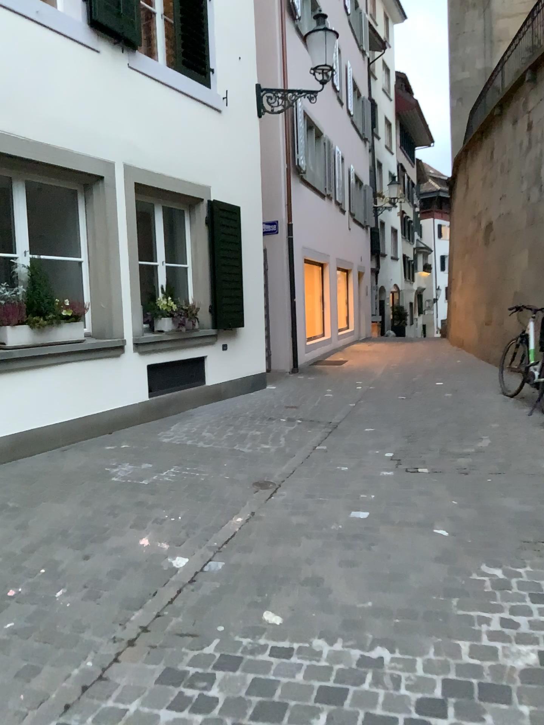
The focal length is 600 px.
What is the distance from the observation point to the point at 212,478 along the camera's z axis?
14.2ft

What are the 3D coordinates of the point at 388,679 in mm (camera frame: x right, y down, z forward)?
(389, 1079, 1989)

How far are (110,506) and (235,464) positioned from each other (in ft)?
3.91

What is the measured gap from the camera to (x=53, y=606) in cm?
261

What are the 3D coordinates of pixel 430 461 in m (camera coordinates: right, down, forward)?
(1.19, 0.79, 4.45)

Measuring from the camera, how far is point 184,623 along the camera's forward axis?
2453 mm

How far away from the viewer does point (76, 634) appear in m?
2.40

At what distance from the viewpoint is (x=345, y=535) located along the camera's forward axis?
3.23 metres

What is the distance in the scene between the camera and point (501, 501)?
11.6 ft

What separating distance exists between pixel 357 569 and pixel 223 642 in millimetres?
789

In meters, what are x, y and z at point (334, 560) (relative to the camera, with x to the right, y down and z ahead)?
(0.31, 1.01, 2.93)

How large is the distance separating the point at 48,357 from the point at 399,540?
3.26 metres

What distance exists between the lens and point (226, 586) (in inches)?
108

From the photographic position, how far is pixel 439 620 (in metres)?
2.32

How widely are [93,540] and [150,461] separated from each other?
1.46 m

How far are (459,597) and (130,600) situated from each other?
1412mm

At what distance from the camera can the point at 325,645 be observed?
2.22 m
